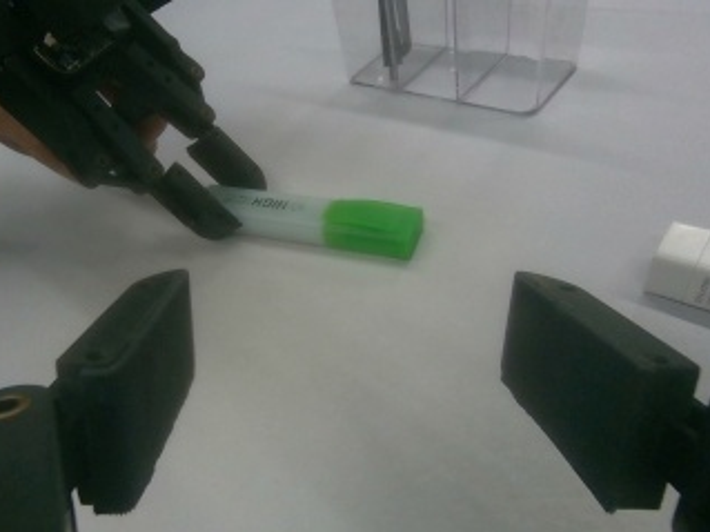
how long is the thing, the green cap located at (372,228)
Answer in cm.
4.2
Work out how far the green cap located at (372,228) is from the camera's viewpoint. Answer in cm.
20.6
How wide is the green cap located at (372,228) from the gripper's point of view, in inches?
0.9
